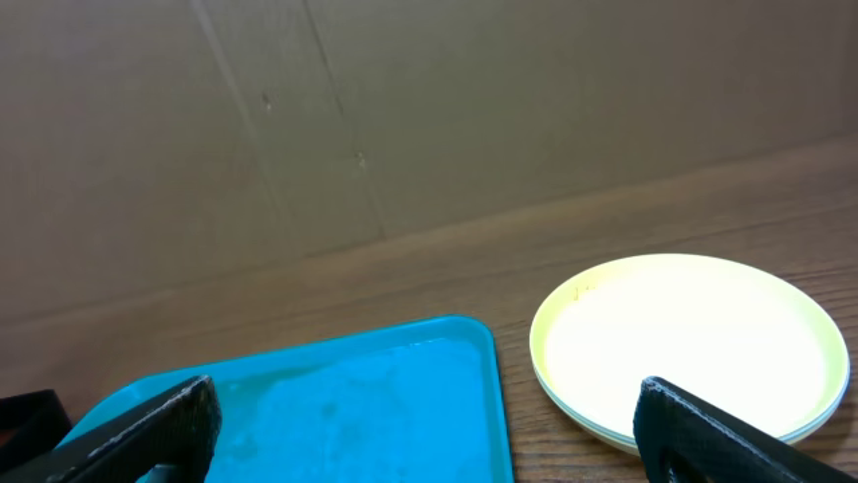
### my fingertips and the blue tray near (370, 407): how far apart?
Around 277 mm to the blue tray near (370, 407).

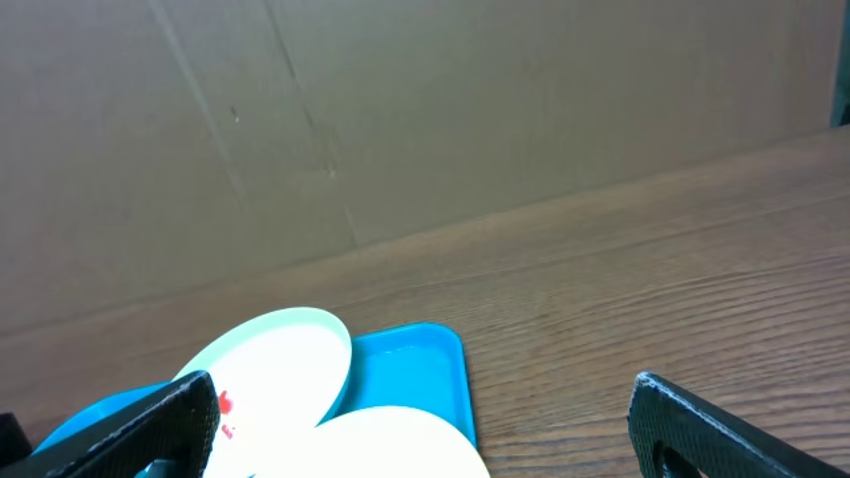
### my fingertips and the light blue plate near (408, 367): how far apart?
Around 296 mm to the light blue plate near (408, 367).

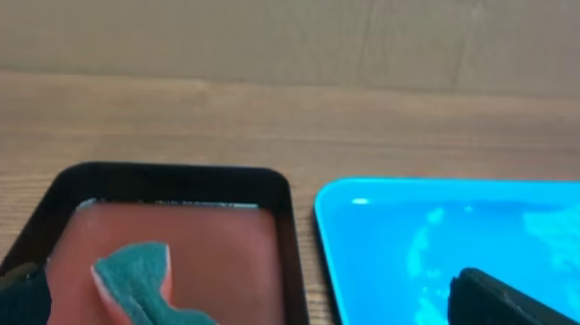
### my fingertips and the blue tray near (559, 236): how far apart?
Around 373 mm to the blue tray near (559, 236).

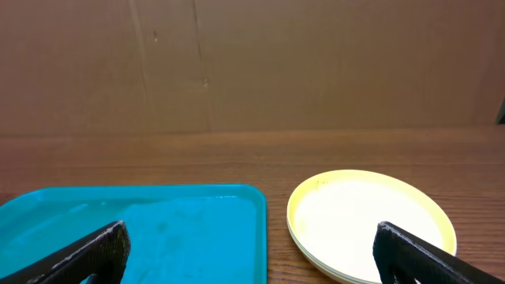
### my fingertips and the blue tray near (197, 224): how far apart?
Around 276 mm to the blue tray near (197, 224).

